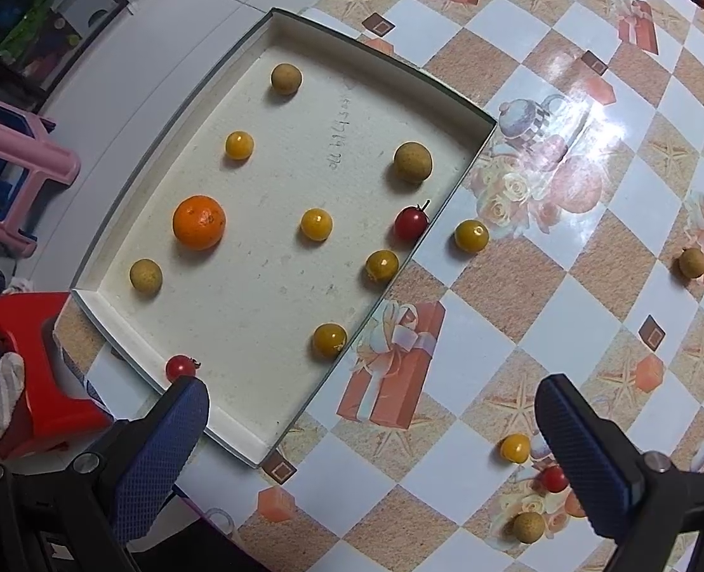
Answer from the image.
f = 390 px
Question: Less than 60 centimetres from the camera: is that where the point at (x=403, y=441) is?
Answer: yep

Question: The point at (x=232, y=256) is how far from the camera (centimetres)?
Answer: 28.1 centimetres

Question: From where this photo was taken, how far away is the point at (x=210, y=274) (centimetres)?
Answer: 28.2 centimetres

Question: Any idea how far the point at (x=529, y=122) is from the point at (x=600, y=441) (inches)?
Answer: 10.8 inches

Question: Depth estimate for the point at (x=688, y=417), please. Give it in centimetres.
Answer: 23.0 centimetres

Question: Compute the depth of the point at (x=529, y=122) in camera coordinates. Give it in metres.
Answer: 0.271 metres

